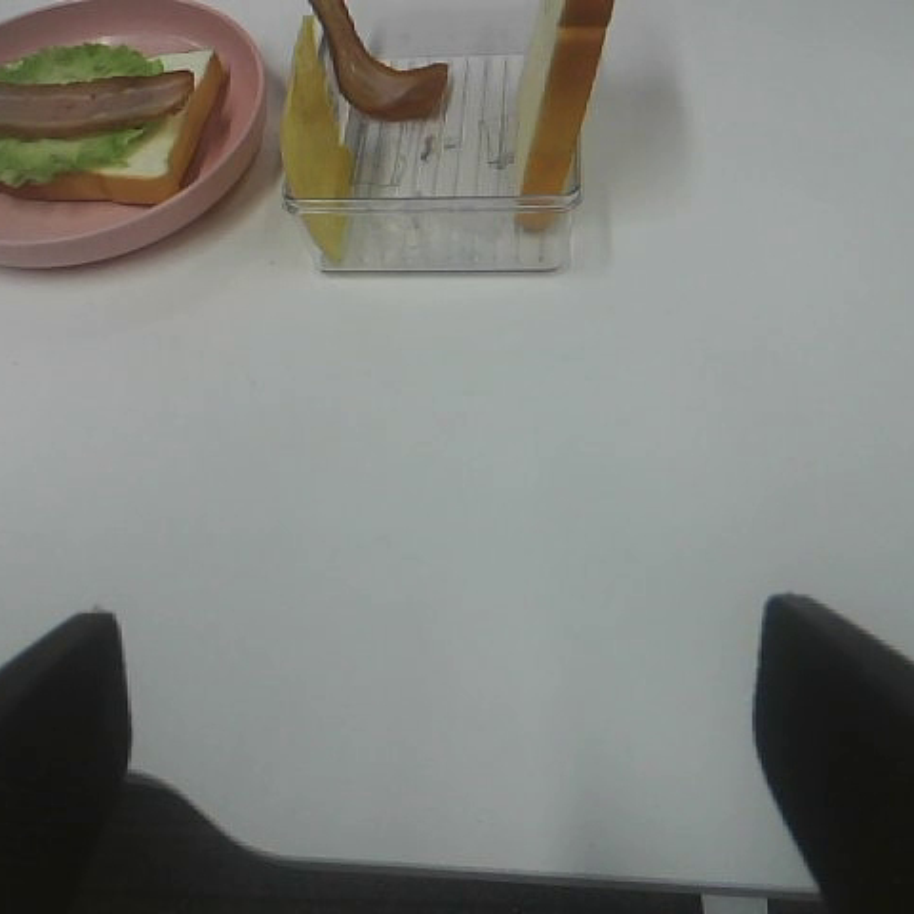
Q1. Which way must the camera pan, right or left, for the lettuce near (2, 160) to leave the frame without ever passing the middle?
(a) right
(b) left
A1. (a)

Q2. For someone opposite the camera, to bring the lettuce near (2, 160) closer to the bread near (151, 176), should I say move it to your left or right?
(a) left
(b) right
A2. (a)

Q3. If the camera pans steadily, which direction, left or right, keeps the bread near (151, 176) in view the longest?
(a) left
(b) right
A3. (a)

